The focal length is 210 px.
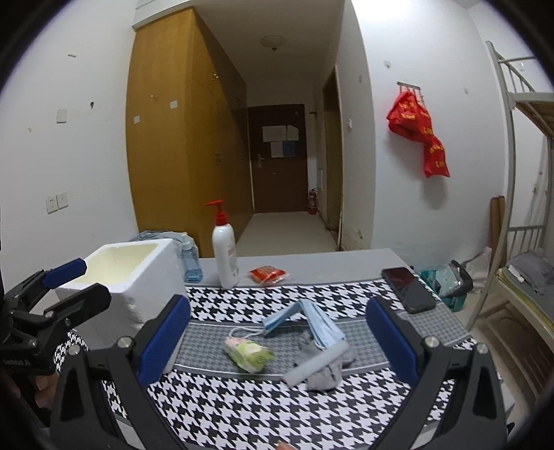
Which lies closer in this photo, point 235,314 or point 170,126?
point 235,314

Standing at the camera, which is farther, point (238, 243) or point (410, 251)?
point (238, 243)

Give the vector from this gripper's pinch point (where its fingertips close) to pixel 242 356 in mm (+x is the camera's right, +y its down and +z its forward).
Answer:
(-48, 128, 125)

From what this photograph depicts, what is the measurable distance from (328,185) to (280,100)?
1.981 metres

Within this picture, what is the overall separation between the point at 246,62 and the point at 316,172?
2.298 metres

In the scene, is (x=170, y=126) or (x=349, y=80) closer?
(x=170, y=126)

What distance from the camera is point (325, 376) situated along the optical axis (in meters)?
0.237

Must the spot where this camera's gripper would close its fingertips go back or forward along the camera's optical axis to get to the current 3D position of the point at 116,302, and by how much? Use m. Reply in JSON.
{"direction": "forward", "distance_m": 0.061}

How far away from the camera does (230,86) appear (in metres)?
2.270

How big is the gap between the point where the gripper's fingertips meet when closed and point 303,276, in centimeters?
39.6

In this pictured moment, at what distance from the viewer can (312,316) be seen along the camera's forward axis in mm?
313

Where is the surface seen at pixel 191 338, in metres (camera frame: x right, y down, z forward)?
(-0.153, 0.184, 0.327)

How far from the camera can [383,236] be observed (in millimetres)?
1375

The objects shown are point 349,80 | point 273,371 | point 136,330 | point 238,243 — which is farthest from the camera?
point 238,243

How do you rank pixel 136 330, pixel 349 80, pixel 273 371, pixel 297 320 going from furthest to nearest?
pixel 349 80
pixel 297 320
pixel 273 371
pixel 136 330

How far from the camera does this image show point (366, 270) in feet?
1.676

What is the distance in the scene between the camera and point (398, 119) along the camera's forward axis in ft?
3.288

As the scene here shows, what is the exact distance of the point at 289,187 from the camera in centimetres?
391.2

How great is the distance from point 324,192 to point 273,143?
1426 millimetres

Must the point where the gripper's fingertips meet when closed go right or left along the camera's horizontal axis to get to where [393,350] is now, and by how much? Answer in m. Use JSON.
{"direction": "right", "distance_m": 0.049}

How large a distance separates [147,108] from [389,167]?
1834mm

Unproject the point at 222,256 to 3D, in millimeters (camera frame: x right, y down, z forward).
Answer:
(-118, 45, 445)

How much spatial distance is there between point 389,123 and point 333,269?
3.640 feet

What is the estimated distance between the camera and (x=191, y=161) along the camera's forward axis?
1.416m

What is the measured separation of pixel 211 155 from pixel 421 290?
1.943 metres

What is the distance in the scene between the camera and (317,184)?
3730 millimetres

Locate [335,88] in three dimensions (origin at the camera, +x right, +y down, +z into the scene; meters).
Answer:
(0.673, -1.719, 1.971)
